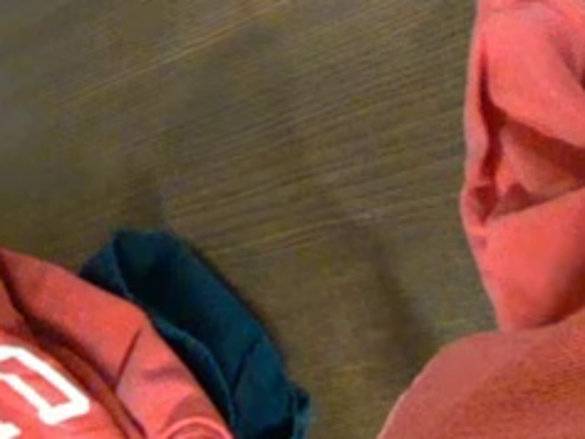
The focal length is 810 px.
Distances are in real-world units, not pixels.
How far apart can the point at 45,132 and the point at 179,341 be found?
19.0cm

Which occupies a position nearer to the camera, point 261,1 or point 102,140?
point 261,1

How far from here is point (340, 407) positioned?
13.14 inches

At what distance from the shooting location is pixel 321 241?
0.34 metres

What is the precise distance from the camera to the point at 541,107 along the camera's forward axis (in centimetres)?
24.3

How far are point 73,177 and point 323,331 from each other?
0.18 m

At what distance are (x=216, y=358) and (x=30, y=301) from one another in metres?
0.08

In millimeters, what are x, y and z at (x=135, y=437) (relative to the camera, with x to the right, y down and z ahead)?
(-57, 80, 294)

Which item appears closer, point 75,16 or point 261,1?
point 261,1

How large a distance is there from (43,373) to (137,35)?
0.635 feet

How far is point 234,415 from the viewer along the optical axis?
318 mm

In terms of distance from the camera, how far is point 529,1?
259 mm

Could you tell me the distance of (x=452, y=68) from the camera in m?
0.31

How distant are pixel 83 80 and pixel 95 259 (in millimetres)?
139

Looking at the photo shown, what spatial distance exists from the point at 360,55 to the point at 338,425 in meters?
0.15

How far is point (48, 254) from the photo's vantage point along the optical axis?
1.492ft

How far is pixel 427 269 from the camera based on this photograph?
0.31m

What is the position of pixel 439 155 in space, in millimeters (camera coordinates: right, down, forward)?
(58, -25, 314)

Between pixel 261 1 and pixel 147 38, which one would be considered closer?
pixel 261 1

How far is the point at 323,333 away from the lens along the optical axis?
0.34m

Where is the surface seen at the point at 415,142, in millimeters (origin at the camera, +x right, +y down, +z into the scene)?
(49, -30, 321)
